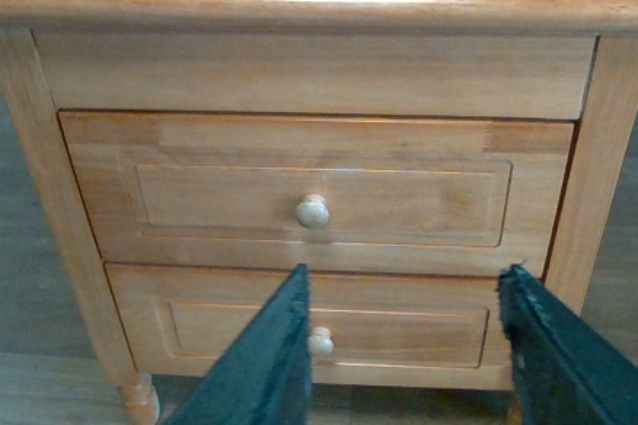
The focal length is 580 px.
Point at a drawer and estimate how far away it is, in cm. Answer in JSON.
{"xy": [414, 195], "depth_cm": 45.2}
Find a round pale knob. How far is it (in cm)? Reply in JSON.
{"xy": [310, 210], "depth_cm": 44.5}
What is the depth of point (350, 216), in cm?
46.7
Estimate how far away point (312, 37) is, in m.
0.388
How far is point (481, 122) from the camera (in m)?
0.415
